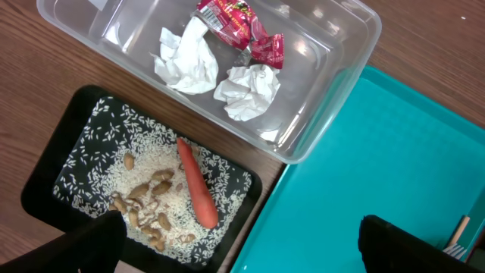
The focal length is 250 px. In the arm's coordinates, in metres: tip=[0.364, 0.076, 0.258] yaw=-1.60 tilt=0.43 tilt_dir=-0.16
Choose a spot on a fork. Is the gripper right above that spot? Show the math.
Fork: at (455, 249)
Spot straight below the gripper: (232, 155)
Gap right in the image ≈ 0.338 m
Gap up in the image ≈ -0.140 m
Image right, in the arm's axes = (cos(yaw), sin(yaw)) = (cos(-1.60), sin(-1.60)) = (-0.029, -1.000)
Image up, in the arm's axes = (-sin(yaw), cos(yaw)) = (1.000, -0.029)
Move = gap right * image right + gap up * image up = 0.338 * (-0.029, -1.000) + (-0.140) * (1.000, -0.029) = (-0.150, -0.334) m
New position = tip + move = (0.364, 0.076) + (-0.150, -0.334) = (0.214, -0.258) m
Distance to move = sqrt((-0.150)^2 + (-0.334)^2) = 0.366 m
Lined up (within 0.02 m)? 0.366 >= 0.02, so no
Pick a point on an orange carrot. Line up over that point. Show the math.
Orange carrot: at (204, 205)
Spot straight below the gripper: (232, 155)
Gap right in the image ≈ -0.036 m
Gap up in the image ≈ -0.065 m
Image right, in the arm's axes = (cos(yaw), sin(yaw)) = (cos(-1.60), sin(-1.60)) = (-0.029, -1.000)
Image up, in the arm's axes = (-sin(yaw), cos(yaw)) = (1.000, -0.029)
Move = gap right * image right + gap up * image up = -0.036 * (-0.029, -1.000) + (-0.065) * (1.000, -0.029) = (-0.064, 0.038) m
New position = tip + move = (0.364, 0.076) + (-0.064, 0.038) = (0.300, 0.114) m
Distance to move = sqrt((-0.064)^2 + 0.038^2) = 0.074 m
Already lined up (within 0.02 m)? 0.074 >= 0.02, so no
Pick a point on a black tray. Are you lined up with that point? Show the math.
Black tray: at (49, 209)
Spot straight below the gripper: (232, 155)
Gap right in the image ≈ -0.257 m
Gap up in the image ≈ -0.078 m
Image right, in the arm's axes = (cos(yaw), sin(yaw)) = (cos(-1.60), sin(-1.60)) = (-0.029, -1.000)
Image up, in the arm's axes = (-sin(yaw), cos(yaw)) = (1.000, -0.029)
Move = gap right * image right + gap up * image up = -0.257 * (-0.029, -1.000) + (-0.078) * (1.000, -0.029) = (-0.071, 0.259) m
New position = tip + move = (0.364, 0.076) + (-0.071, 0.259) = (0.293, 0.335) m
Distance to move = sqrt((-0.071)^2 + 0.259^2) = 0.269 m
Lined up (within 0.02 m)? 0.269 >= 0.02, so no
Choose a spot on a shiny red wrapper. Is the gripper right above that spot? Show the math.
Shiny red wrapper: at (228, 15)
Spot straight below the gripper: (232, 155)
Gap right in the image ≈ -0.006 m
Gap up in the image ≈ 0.184 m
Image right, in the arm's axes = (cos(yaw), sin(yaw)) = (cos(-1.60), sin(-1.60)) = (-0.029, -1.000)
Image up, in the arm's axes = (-sin(yaw), cos(yaw)) = (1.000, -0.029)
Move = gap right * image right + gap up * image up = -0.006 * (-0.029, -1.000) + 0.184 * (1.000, -0.029) = (0.184, 0.001) m
New position = tip + move = (0.364, 0.076) + (0.184, 0.001) = (0.548, 0.077) m
Distance to move = sqrt(0.184^2 + 0.001^2) = 0.184 m
Lined up (within 0.02 m)? 0.184 >= 0.02, so no
